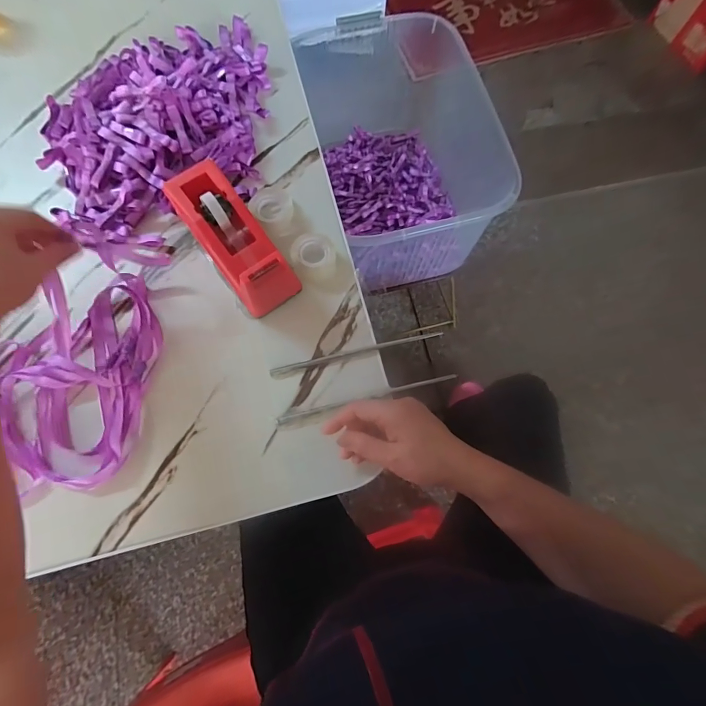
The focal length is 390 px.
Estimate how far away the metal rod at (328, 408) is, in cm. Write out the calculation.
Endpoints: (276, 422), (453, 374)
True size ~ 18.2 cm
Size in the image = sqrt((453 - 276)**2 + (422 - 374)**2) = 183 px
Depth = focal length * true size / size in the image = 390 * 18.2 / 183 = 38.8 cm
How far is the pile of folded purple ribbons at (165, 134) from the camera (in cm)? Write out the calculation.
Endpoints: (36, 165), (270, 84)
True size ~ 29.2 cm
Size in the image = sqrt((270 - 36)**2 + (165 - 84)**2) = 248 px
Depth = focal length * true size / size in the image = 390 * 29.2 / 248 = 45.9 cm
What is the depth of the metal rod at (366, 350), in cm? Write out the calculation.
Endpoints: (270, 375), (440, 332)
True size ~ 17.9 cm
Size in the image = sqrt((440 - 270)**2 + (375 - 332)**2) = 175 px
Depth = focal length * true size / size in the image = 390 * 17.9 / 175 = 39.9 cm
